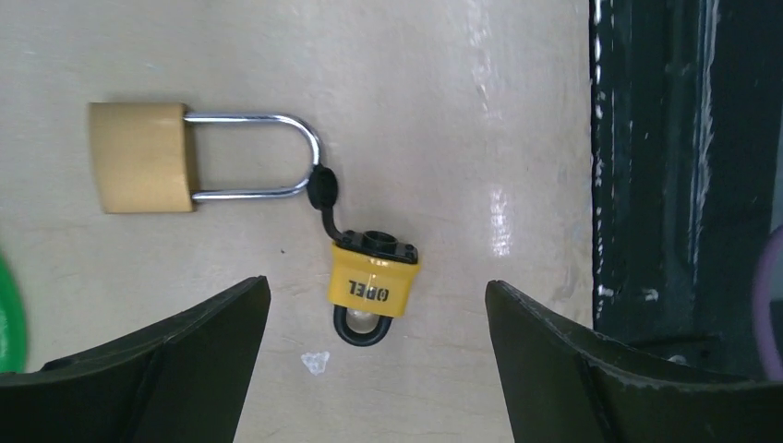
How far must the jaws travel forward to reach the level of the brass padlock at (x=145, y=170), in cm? 7.3 centimeters or so.
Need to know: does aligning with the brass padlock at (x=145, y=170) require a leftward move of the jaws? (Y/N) Y
